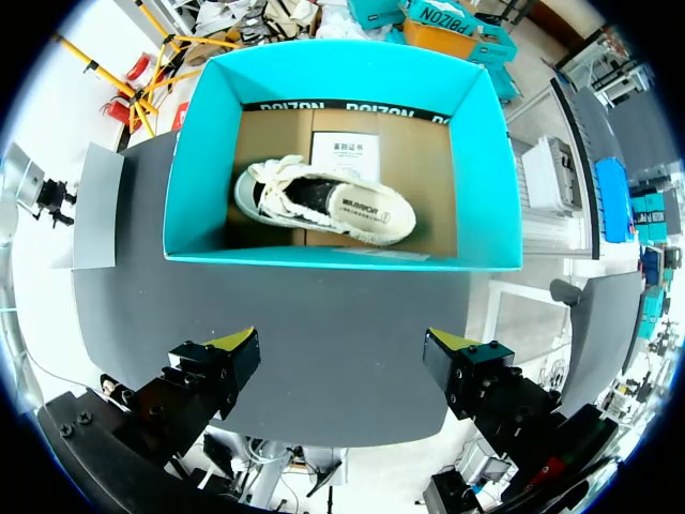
Guess how far the white paper slip @ (345, 150) is from the lens. Answer in cm. Return JSON. -> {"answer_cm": 34.5}
Camera distance of the point at (248, 372) (cm)? Return JSON. -> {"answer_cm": 9.5}
Depth estimate for the point at (504, 207), please. Answer in cm. Return JSON. -> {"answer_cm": 22.3}
